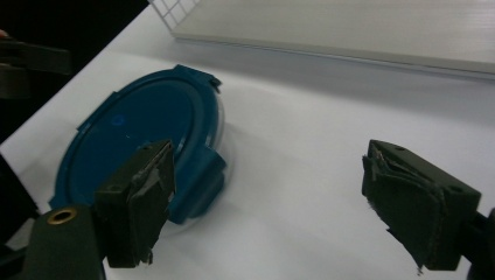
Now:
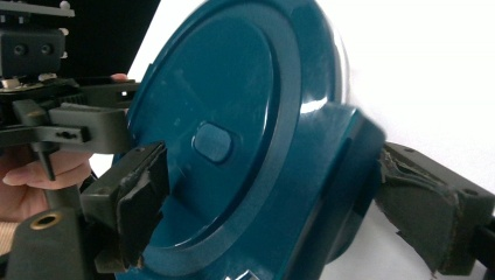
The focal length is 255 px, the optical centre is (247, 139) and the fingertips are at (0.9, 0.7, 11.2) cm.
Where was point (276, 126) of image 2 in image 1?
[185, 151]
